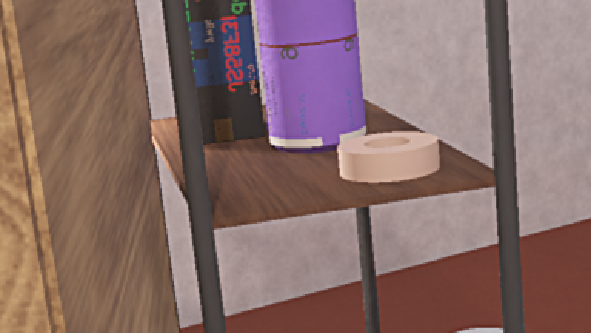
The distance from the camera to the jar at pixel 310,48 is 892 millimetres.
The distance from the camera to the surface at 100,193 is 556 millimetres.
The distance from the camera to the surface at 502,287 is 802 millimetres.
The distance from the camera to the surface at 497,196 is 788 millimetres.
